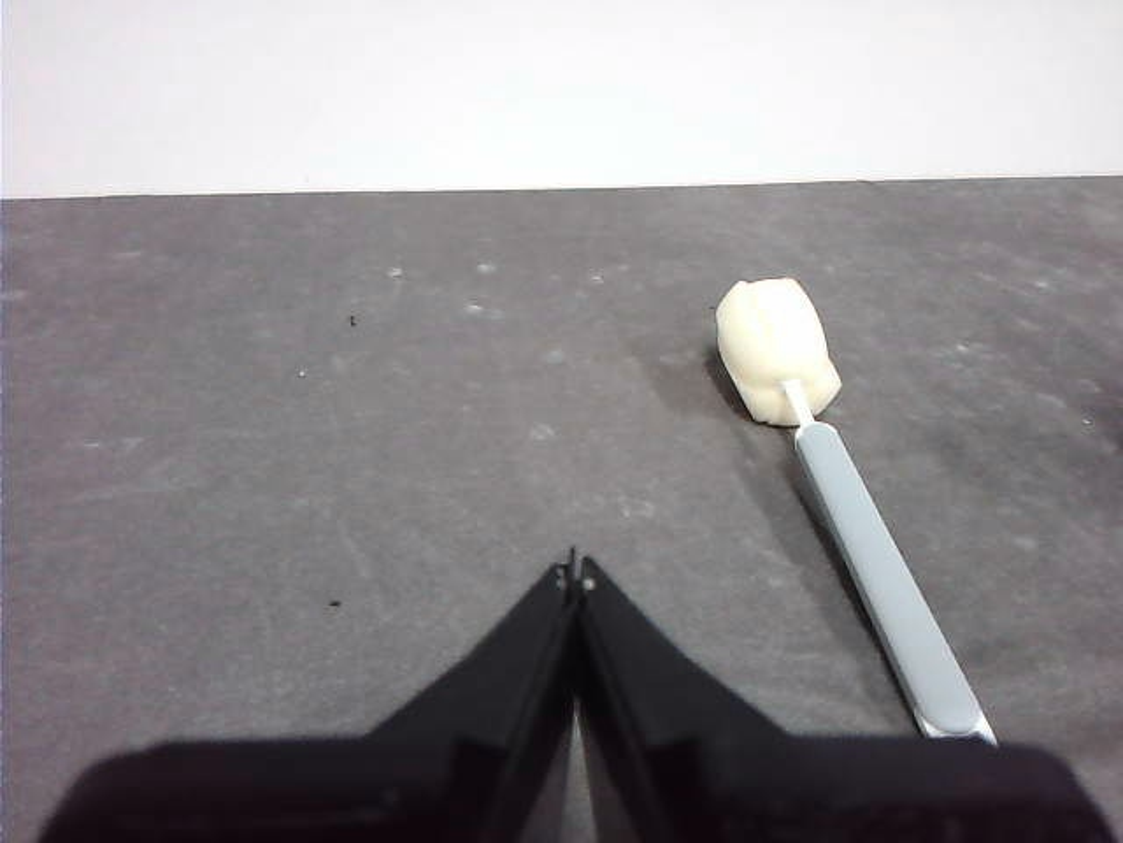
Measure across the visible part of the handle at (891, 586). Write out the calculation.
Real size: about 1.9 cm
Edge pixels: (864, 601), (911, 577)
Size in pixels = sqrt((911 - 864)^2 + (601 - 577)^2) = 53 px
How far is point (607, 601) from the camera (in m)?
0.112
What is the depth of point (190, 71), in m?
0.646
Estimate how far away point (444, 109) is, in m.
0.701
